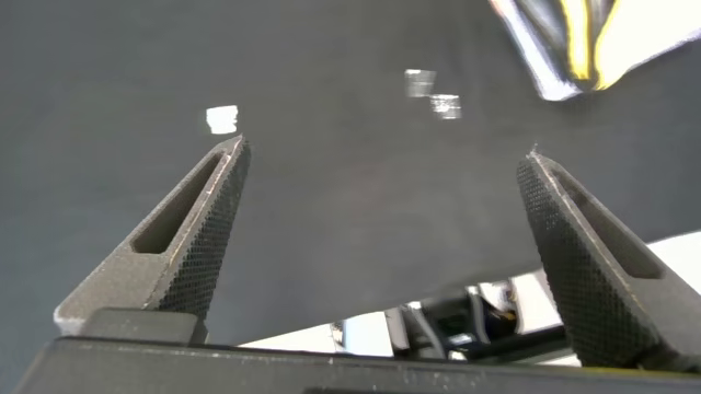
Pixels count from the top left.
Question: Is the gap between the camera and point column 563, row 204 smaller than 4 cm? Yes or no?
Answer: No

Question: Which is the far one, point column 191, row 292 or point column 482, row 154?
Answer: Point column 482, row 154

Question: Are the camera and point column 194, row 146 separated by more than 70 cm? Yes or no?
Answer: No

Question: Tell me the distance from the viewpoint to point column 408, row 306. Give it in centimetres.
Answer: 36.2 cm

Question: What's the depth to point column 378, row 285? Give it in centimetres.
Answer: 36.0 cm

